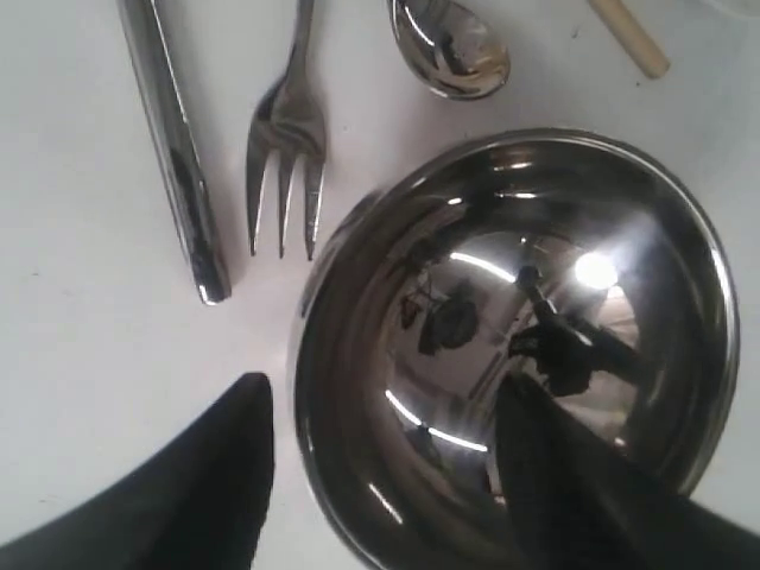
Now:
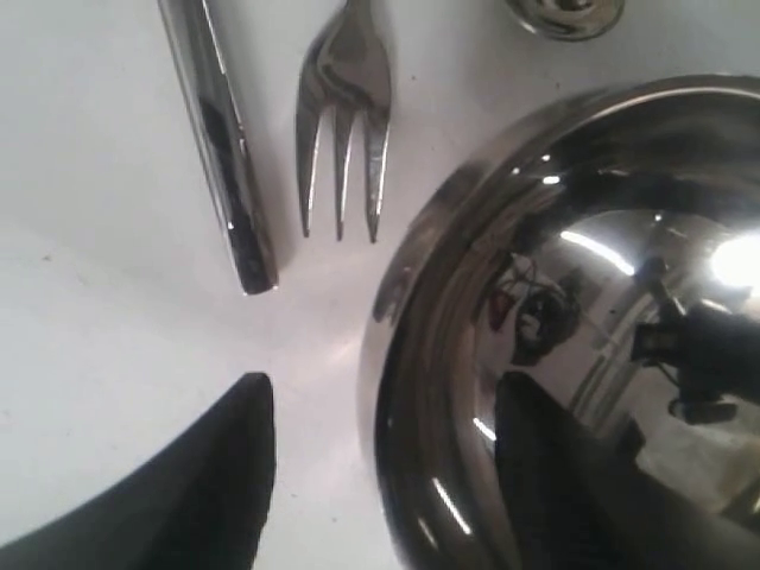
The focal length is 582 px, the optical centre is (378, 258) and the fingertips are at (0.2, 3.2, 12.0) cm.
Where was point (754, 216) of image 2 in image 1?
[598, 237]
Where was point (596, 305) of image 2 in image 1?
[489, 308]
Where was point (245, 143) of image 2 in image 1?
[204, 183]
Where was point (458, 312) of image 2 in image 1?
[375, 310]
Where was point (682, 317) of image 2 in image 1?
[555, 315]
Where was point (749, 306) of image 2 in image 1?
[608, 305]
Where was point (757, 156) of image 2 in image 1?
[596, 189]
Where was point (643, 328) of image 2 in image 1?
[526, 327]
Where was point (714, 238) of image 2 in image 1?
[570, 253]
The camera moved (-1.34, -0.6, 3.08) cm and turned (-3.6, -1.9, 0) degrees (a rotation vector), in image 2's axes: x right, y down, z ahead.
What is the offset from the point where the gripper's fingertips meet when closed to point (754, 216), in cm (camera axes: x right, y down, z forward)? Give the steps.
Match in image 1: (598, 237)
Lens distortion: small
With the camera's turn undone = (598, 237) rotated by (3.6, 1.9, 0) degrees = (621, 200)
Disparity in x = 621 − 754 = -133 px
Pixels from centre = 621 − 378 = 243 px
Depth = (focal length × move right − pixels from centre × move ahead) / disparity = (582 × (-1.34) − 243 × 3.08) / (-133) = (-779.88 − 748.44) / (-133) = -1528.32 / (-133) = 11.5 cm
Right of the camera = (x − centre x) × depth / focal length = (754 − 378) × 11.5 / 582 = 7.4 cm
Down from the camera = (y − centre y) × depth / focal length = (216 − 258) × 11.5 / 582 = -0.8 cm
From the fingertips = (right, down, depth) − fingertips = (7.4, -0.8, 11.5) − (0.2, 3.2, 12.0) = (7.2, -4.0, -0.5) cm
Would closing now pinch that exact spot? no
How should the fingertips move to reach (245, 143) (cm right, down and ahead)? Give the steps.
Match in image 1: (204, 183)
Lens distortion: small
With the camera's turn undone = (204, 183) rotated by (3.6, 1.9, 0) degrees = (223, 146)
Disparity in x = 223 − 245 = -22 px
Pixels from centre = 223 − 378 = -155 px
Depth = (focal length × move right − pixels from centre × move ahead) / disparity = (582 × (-1.34) − (-155) × 3.08) / (-22) = (-779.88 − (-477.4)) / (-22) = -302.48 / (-22) = 13.7 cm
Right of the camera = (x − centre x) × depth / focal length = (245 − 378) × 13.7 / 582 = -3.1 cm
Down from the camera = (y − centre y) × depth / focal length = (143 − 258) × 13.7 / 582 = -2.7 cm
From the fingertips = (right, down, depth) − fingertips = (-3.1, -2.7, 13.7) − (0.2, 3.2, 12.0) = (-3.3, -5.9, 1.7) cm
Would closing now pinch that exact spot? no
